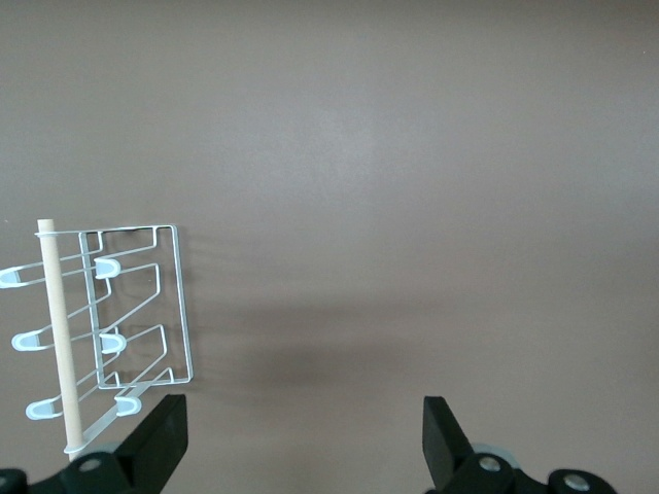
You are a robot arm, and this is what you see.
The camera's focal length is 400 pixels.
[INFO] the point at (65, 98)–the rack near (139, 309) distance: 305 millimeters
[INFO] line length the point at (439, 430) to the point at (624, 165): 599 millimeters
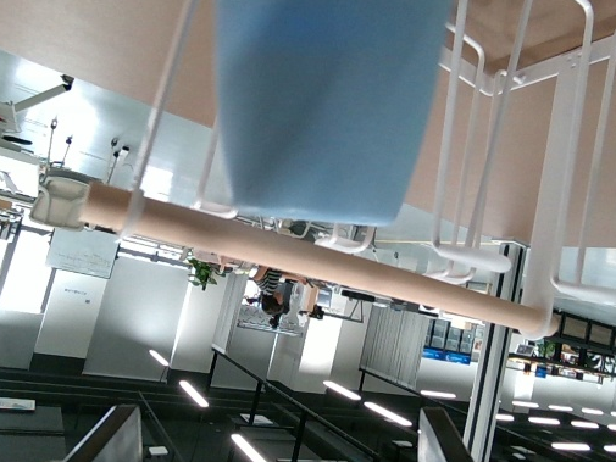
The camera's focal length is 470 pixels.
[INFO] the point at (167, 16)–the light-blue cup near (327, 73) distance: 253 millimeters
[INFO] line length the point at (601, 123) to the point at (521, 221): 548 millimeters
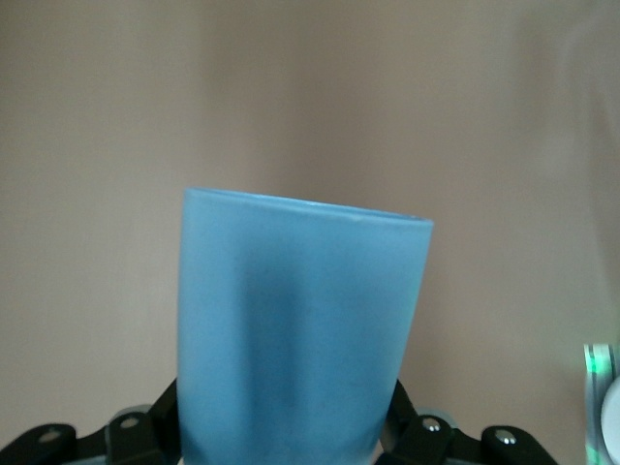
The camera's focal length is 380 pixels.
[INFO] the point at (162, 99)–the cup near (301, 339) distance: 446 millimeters
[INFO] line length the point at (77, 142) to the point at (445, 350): 526 millimeters
